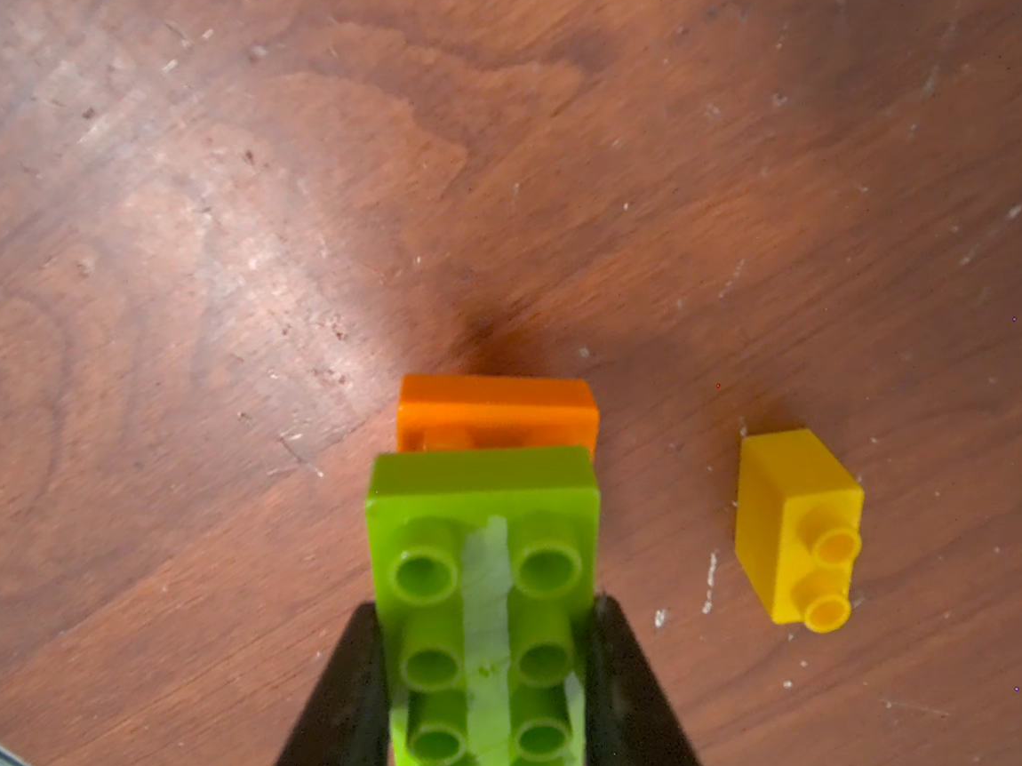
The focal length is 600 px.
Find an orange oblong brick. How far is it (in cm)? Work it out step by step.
Location: (453, 410)
Edges: (398, 413), (598, 416)
Apparent size = sqrt((598 - 398)**2 + (416 - 413)**2) = 200 px
True size ~ 3.3 cm
Distance = focal length * true size / apparent size = 600 * 3.3 / 200 = 9.9 cm
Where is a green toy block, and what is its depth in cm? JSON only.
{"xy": [483, 521], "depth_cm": 8.1}
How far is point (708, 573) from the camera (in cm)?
14.7
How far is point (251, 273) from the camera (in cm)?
11.2
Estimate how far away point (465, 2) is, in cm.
9.8
